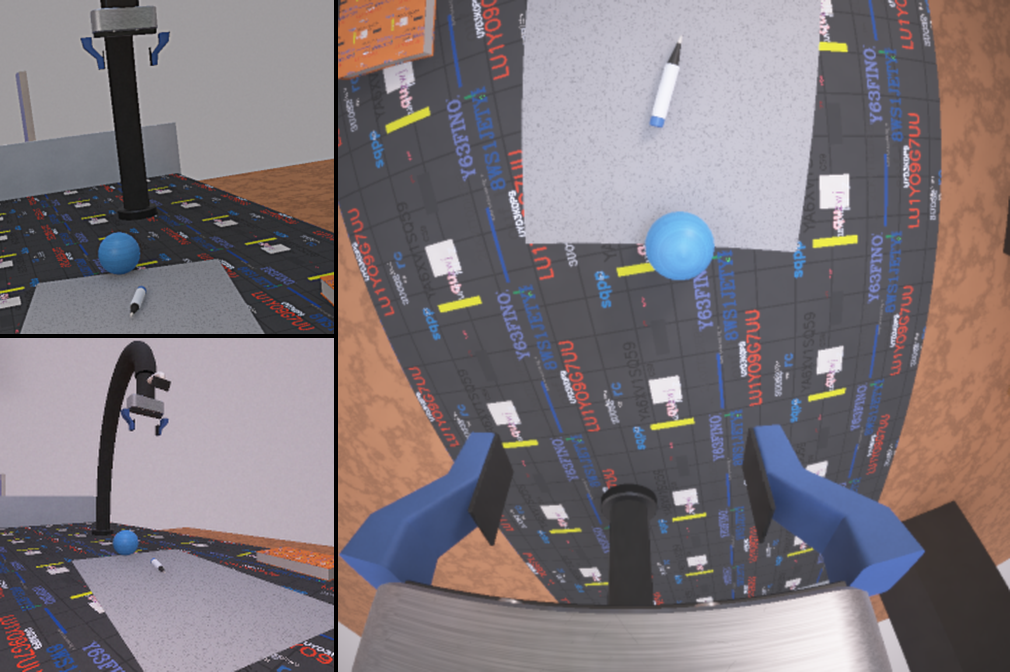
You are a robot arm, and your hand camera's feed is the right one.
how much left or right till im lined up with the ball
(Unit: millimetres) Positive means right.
36
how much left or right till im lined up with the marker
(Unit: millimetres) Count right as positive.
27
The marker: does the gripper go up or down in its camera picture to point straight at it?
up
